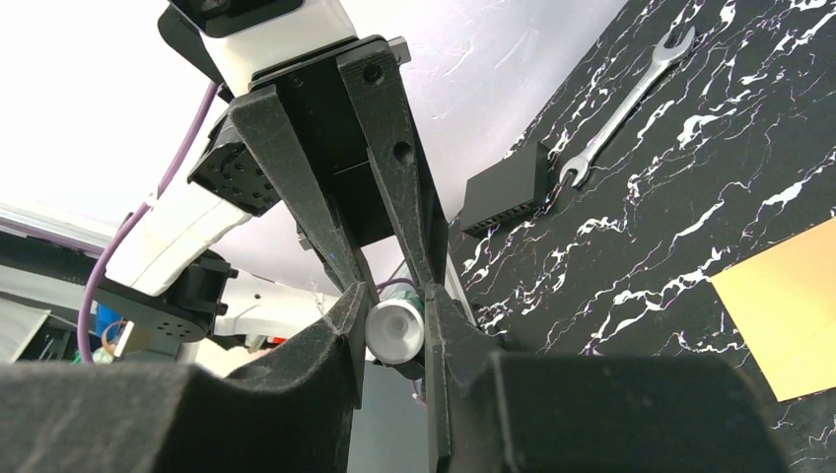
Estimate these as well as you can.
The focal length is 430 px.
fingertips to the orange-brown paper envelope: 0.34 meters
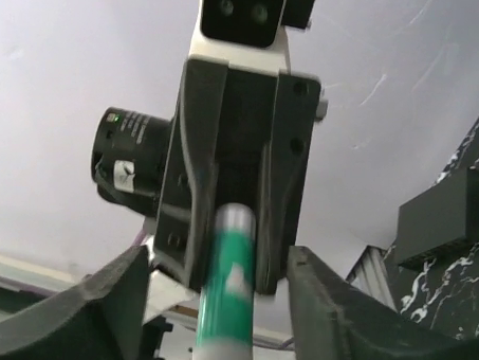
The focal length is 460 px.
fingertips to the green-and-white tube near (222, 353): 0.03 meters
